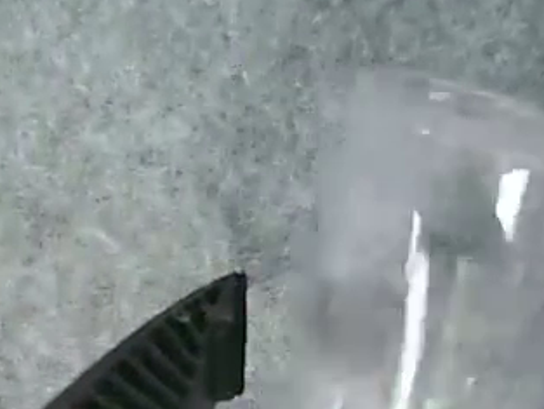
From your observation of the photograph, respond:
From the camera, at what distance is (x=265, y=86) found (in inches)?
6.89

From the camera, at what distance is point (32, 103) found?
206mm

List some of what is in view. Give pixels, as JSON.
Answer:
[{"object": "clear bottle", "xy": [457, 263]}]

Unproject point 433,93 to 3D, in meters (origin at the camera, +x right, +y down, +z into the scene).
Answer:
(0.033, -0.023, 0.157)

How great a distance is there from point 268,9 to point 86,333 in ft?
0.30

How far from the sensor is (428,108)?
0.518ft

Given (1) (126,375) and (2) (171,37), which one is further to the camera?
(2) (171,37)

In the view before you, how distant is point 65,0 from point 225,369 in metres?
0.12

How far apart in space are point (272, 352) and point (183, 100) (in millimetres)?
62

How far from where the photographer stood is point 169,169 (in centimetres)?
18.7

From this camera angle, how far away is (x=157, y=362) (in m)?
0.11

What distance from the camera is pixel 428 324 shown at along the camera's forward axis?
0.16 m

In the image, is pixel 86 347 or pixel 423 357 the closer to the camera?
pixel 423 357

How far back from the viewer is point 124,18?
19.3 centimetres

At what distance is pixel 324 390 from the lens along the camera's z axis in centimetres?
17.0

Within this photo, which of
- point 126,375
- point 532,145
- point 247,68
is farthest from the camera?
point 247,68

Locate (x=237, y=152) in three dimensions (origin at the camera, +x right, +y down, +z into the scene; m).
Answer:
(-0.008, -0.012, 0.178)

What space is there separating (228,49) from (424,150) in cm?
5.2
